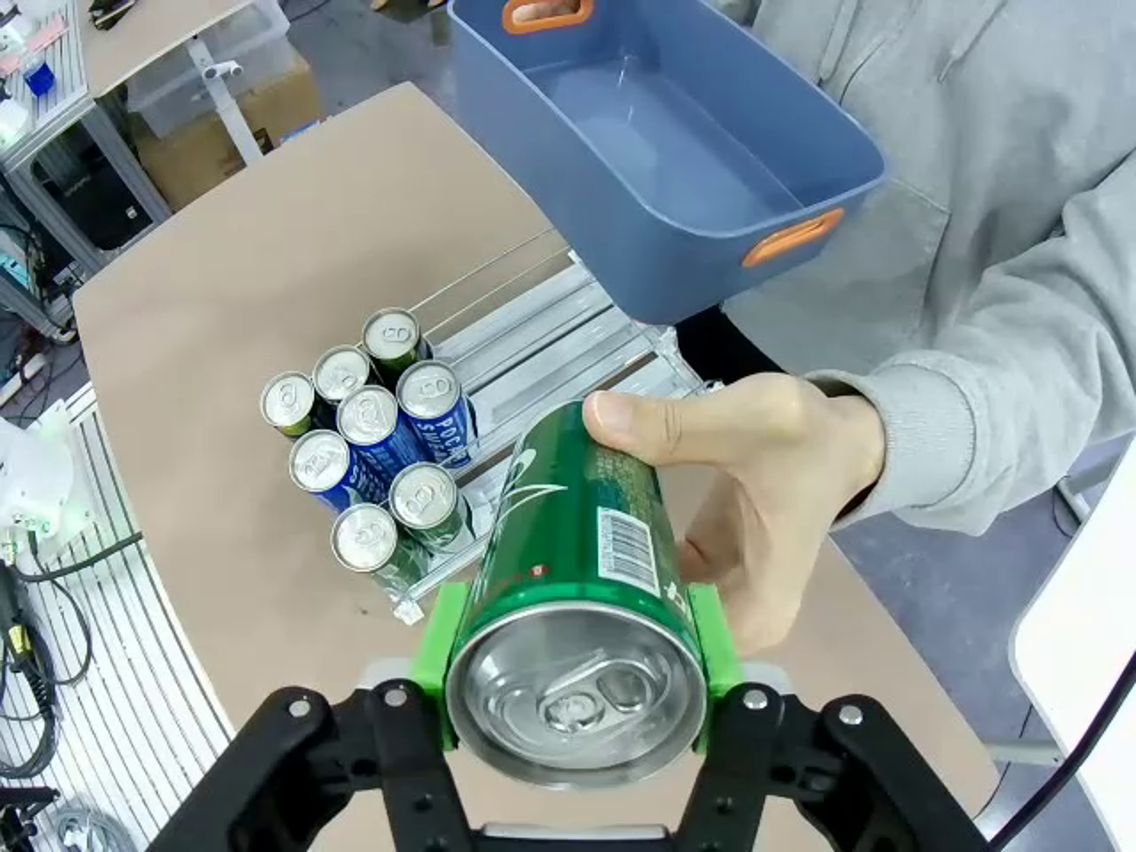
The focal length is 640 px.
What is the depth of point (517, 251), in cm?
71.3
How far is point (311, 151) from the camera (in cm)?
78.0
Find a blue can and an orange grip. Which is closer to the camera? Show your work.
Blue can: pixel (432, 398), depth ≈ 49.8 cm
Orange grip: pixel (561, 22), depth ≈ 43.2 cm
Depths: 43.2 < 49.8
Closer to the camera: orange grip
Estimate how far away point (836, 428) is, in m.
0.208
